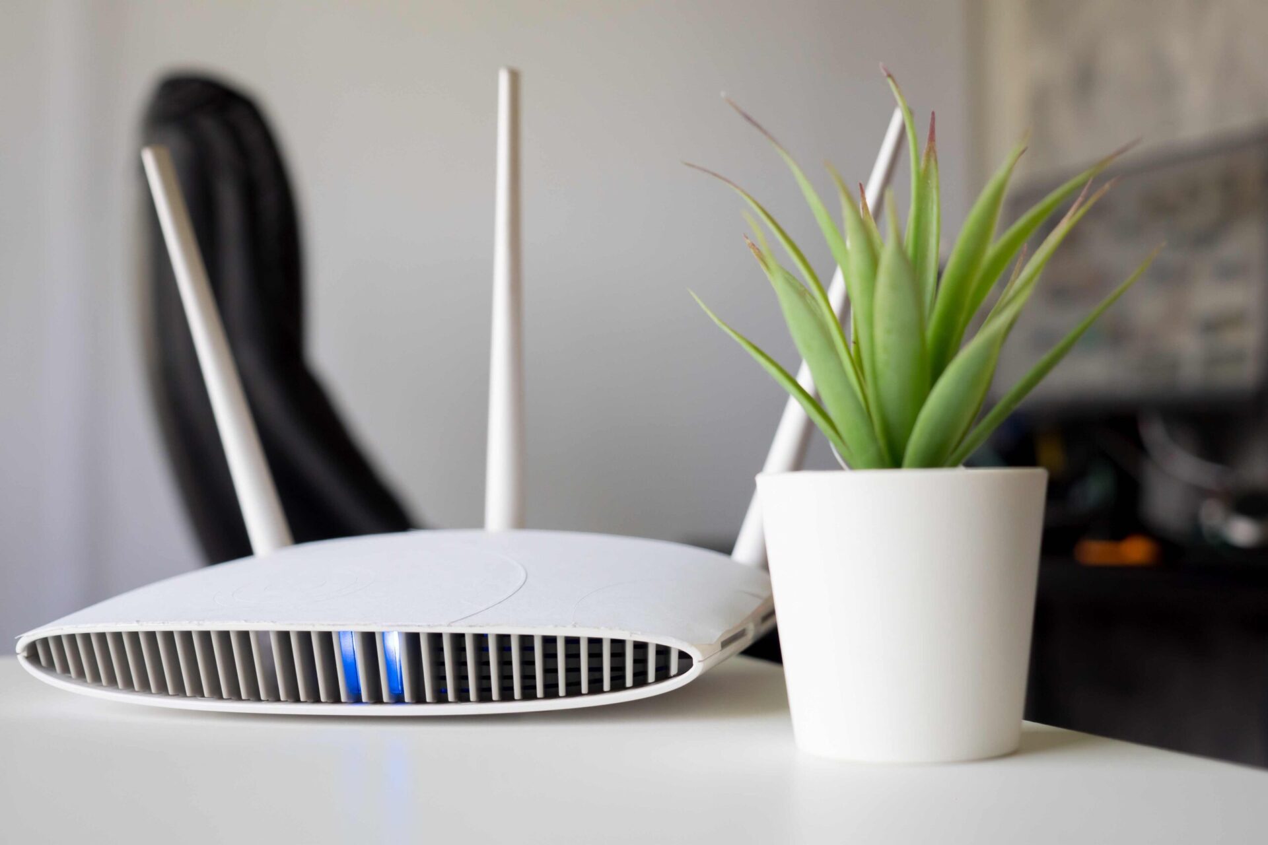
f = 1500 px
The straight-line distance between the potted plant at 905,493 and the router antenna at 507,329 is 26.7 cm.
The longest side of the router antenna at 507,329 is approximately 18.8 cm.
Of the two, the white router at 411,581 and the router antenna at 507,329, the one nearest the camera is the white router.
